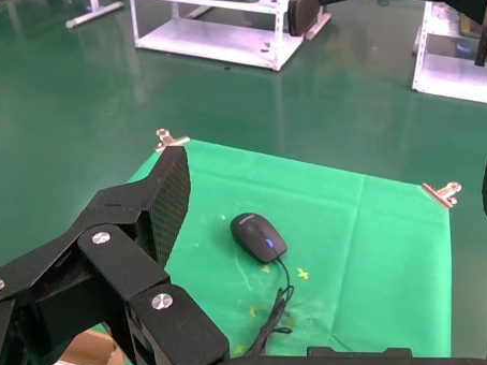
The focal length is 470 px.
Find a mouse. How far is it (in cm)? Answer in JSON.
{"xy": [257, 237], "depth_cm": 71.5}
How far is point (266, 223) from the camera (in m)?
0.737
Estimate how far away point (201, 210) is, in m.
0.796
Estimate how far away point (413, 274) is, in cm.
71.0
